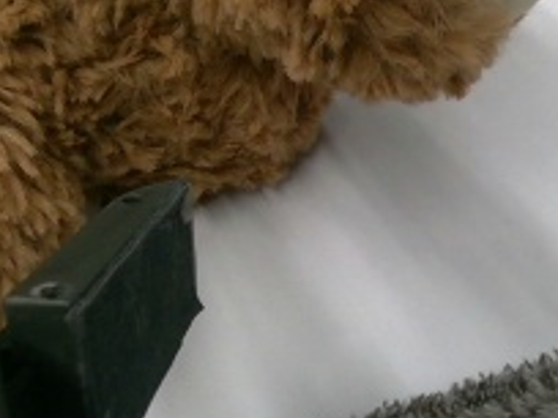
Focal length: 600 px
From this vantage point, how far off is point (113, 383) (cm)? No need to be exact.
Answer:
8
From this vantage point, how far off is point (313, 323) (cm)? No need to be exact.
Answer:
16
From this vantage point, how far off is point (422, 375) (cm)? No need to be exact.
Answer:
15
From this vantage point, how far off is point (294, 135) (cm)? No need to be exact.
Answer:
17
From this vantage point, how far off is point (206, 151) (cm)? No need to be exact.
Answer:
16
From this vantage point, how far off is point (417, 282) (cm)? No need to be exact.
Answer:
16
